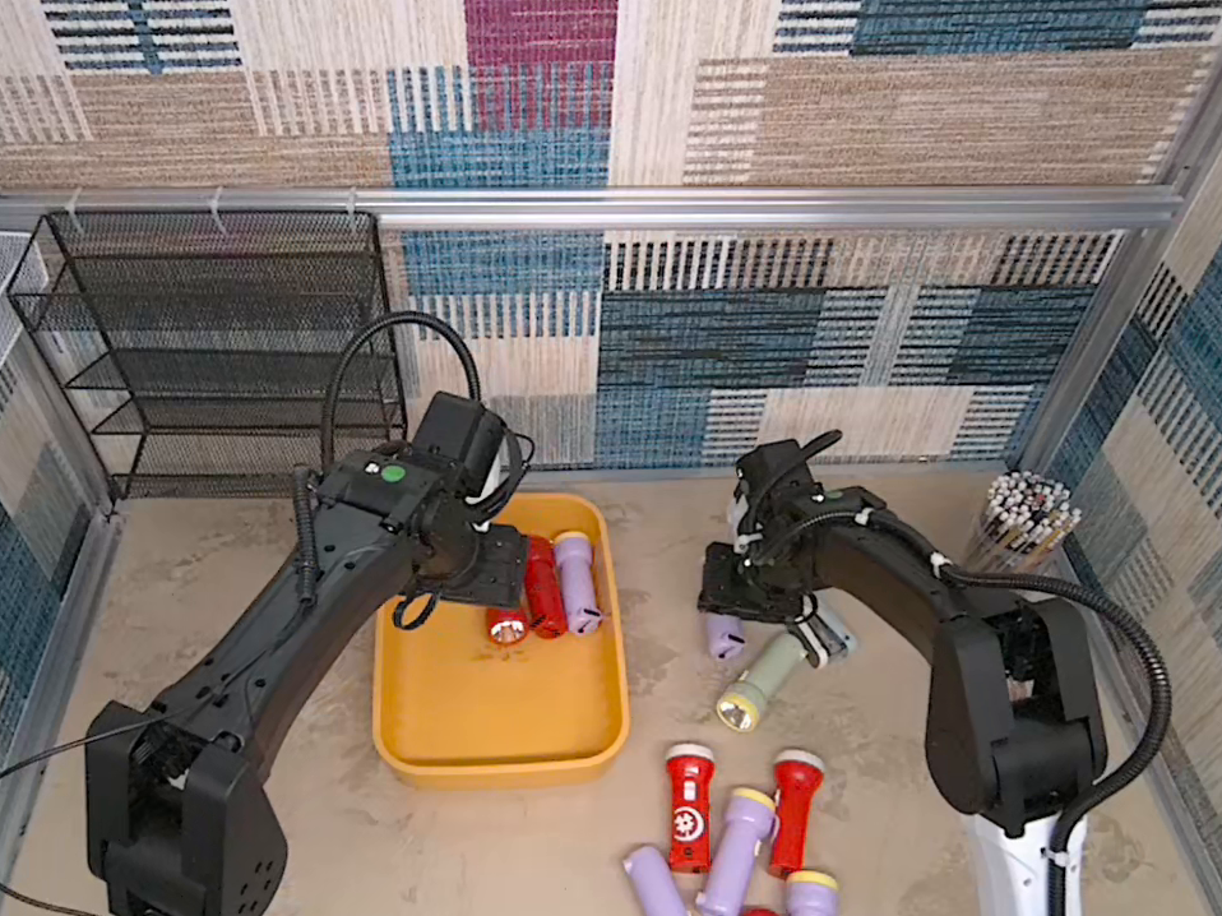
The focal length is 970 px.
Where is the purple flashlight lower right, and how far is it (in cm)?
(813, 897), 84.4 cm
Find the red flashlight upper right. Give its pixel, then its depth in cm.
(795, 777), 92.6 cm
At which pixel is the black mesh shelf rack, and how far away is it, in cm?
(208, 350), 111.4 cm
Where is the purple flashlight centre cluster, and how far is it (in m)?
(748, 822), 0.898 m
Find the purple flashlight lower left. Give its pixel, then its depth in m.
(656, 893), 0.865 m
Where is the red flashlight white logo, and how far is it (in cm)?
(689, 769), 93.4 cm
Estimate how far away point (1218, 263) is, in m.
0.919
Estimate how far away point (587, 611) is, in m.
1.049
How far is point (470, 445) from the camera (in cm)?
70.3
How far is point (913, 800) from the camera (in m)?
0.948
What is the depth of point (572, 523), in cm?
111.2
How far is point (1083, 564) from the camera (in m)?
1.160
